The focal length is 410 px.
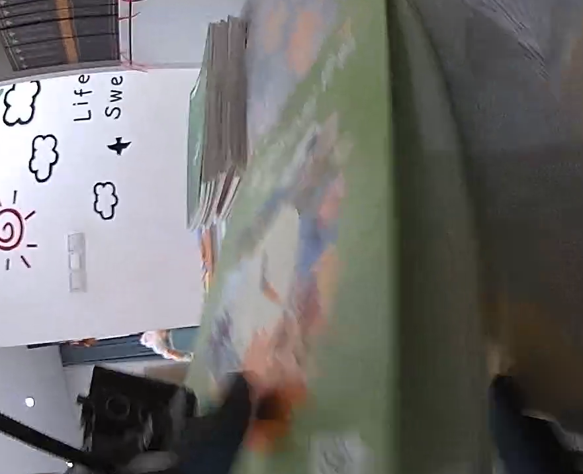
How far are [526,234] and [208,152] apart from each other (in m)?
0.362

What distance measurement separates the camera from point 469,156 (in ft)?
0.337

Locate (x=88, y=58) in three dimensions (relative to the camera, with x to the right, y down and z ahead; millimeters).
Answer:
(-388, -331, 641)

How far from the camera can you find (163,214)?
176.8 cm

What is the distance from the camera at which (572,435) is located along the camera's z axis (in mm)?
70

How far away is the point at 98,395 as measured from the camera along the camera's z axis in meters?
0.253

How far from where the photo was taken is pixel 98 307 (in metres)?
1.626

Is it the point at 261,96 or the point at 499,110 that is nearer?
the point at 499,110

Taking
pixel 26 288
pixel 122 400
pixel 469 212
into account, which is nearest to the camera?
pixel 469 212

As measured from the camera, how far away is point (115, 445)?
0.233 meters

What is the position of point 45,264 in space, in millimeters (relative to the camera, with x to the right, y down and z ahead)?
(-1102, 94, 1573)

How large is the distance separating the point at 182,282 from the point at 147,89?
37.54 inches

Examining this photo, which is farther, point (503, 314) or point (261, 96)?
point (261, 96)

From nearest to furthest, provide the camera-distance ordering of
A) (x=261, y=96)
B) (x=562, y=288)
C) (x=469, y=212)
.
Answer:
(x=562, y=288) < (x=469, y=212) < (x=261, y=96)

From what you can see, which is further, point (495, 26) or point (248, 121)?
point (248, 121)

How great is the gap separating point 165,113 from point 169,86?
0.507ft

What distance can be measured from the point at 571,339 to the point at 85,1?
70.5 centimetres

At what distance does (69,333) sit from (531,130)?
6.126ft

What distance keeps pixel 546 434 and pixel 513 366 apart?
2.4cm

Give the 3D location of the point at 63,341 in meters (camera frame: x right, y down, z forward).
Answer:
(-1.018, 0.422, 1.554)

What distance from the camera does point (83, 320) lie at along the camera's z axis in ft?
5.240

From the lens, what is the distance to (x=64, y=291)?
5.202 ft

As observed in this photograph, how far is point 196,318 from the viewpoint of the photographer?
1.755m
